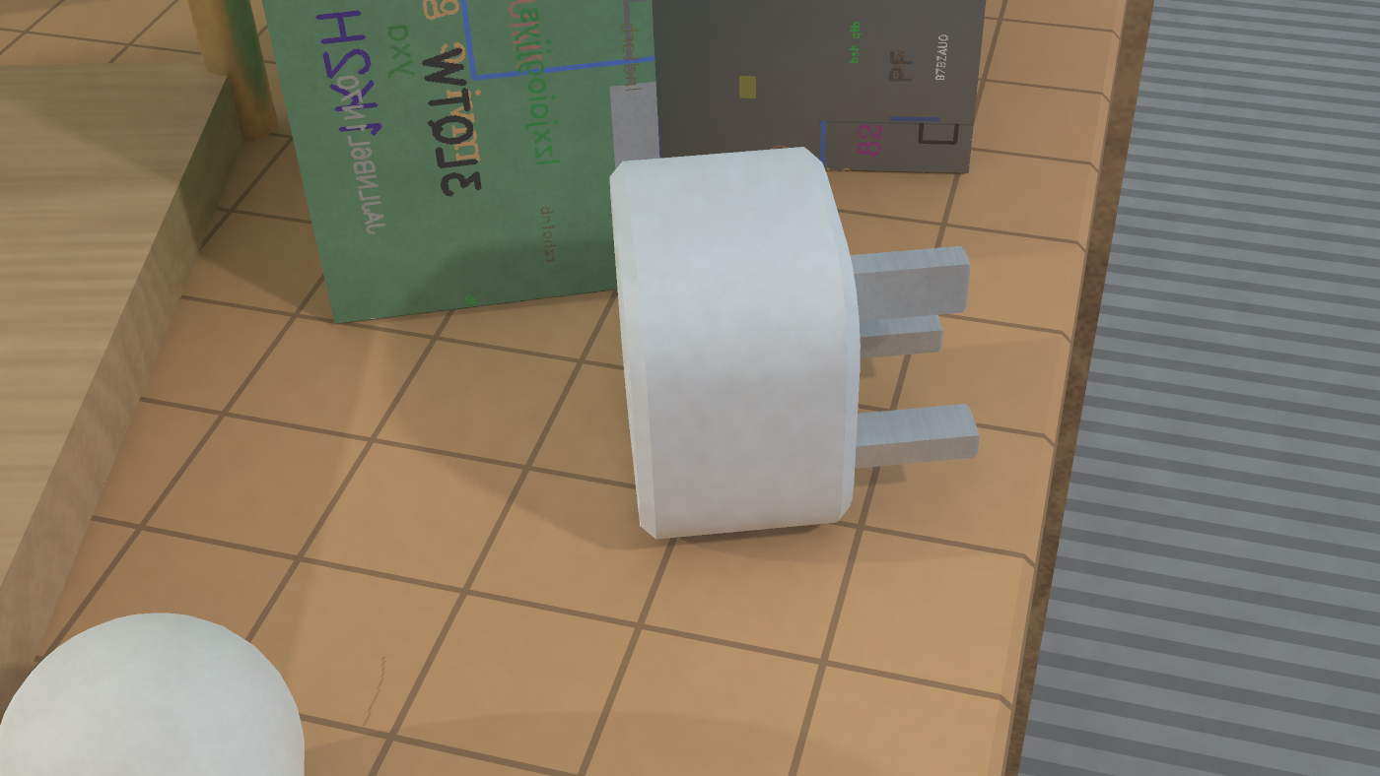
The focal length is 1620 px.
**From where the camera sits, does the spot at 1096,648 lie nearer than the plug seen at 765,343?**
No

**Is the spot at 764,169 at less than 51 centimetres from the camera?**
Yes

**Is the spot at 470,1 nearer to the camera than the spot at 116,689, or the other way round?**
spot at 116,689

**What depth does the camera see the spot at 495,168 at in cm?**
24.2

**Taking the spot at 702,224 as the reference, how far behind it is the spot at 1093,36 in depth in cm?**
12.0

